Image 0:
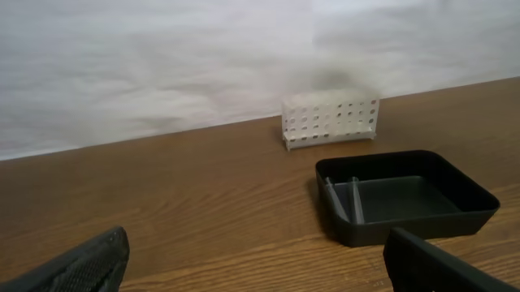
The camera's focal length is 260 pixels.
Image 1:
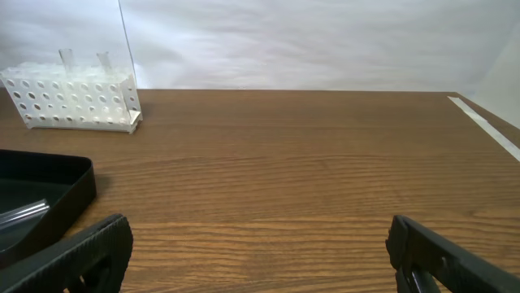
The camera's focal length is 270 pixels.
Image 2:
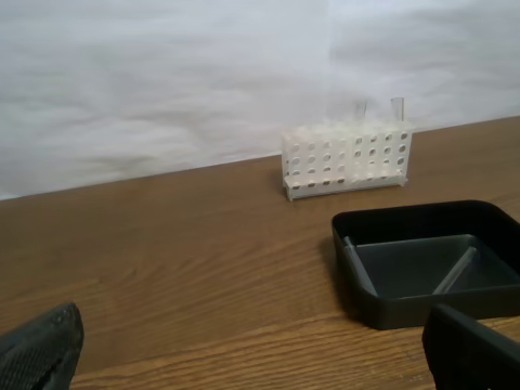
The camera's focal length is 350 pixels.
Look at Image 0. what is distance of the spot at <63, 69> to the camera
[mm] 508 mm
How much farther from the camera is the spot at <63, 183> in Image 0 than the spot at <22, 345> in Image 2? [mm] 394 mm
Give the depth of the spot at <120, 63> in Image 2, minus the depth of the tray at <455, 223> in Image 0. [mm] 232 mm
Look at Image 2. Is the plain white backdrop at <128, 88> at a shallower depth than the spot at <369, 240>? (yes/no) No
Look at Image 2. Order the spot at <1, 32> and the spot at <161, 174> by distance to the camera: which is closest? The spot at <1, 32>
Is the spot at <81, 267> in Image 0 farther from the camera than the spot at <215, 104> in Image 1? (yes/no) No
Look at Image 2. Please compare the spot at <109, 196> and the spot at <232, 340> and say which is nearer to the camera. The spot at <232, 340>
